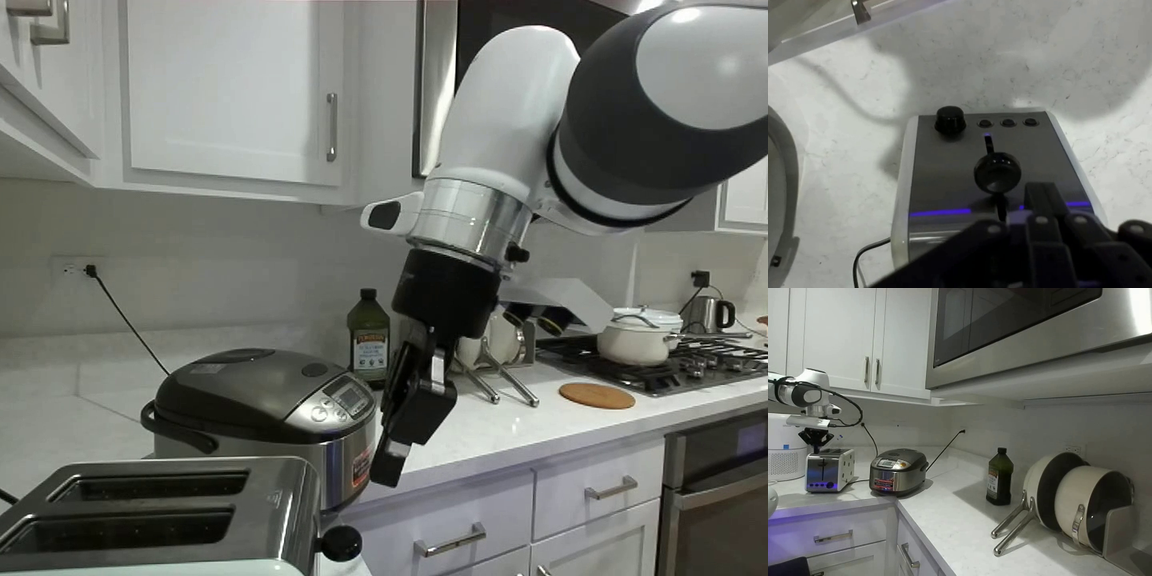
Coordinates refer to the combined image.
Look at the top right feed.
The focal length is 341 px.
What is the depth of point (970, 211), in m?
0.235
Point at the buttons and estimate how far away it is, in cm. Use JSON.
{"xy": [1008, 122], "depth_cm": 32.5}
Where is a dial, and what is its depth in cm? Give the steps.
Position in the image: (951, 120)
Edges: (935, 118), (965, 123)
Size in pixels = √((965 - 935)² + (123 - 118)²) = 30 px
Real size ≈ 2.7 cm
Distance from the camera = focal length · real size / size in pixels = 341 · 2.7 / 30 = 30.7 cm
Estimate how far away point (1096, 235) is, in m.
0.117
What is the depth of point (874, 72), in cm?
33.2
